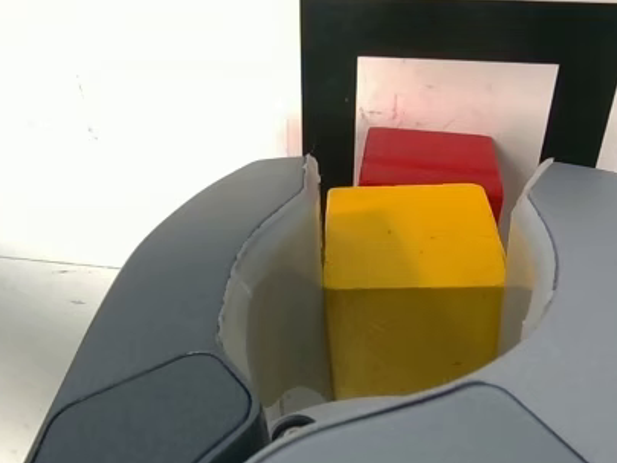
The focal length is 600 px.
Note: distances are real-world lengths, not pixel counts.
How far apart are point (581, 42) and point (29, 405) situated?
0.980 feet

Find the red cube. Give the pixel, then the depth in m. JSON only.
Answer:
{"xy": [431, 153], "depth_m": 0.182}

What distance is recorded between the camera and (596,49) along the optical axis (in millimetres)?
173

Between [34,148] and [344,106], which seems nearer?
[344,106]

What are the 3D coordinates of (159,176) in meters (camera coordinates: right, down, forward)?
(-0.055, -0.020, 0.221)

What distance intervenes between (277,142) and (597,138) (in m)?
0.105

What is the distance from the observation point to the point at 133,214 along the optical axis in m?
0.232

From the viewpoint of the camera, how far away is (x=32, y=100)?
21.2cm

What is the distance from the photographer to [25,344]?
28.3 cm

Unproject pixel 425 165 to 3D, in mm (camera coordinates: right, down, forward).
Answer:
(35, -19, 176)

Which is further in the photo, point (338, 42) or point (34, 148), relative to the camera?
point (34, 148)

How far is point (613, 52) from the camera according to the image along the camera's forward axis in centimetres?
17.3

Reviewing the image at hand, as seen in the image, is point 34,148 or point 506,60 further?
point 34,148

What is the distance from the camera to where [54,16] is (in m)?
0.194

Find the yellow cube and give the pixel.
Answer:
(413, 286)

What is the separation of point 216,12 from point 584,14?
110mm

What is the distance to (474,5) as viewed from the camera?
0.565 ft

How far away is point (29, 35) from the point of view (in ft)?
0.653
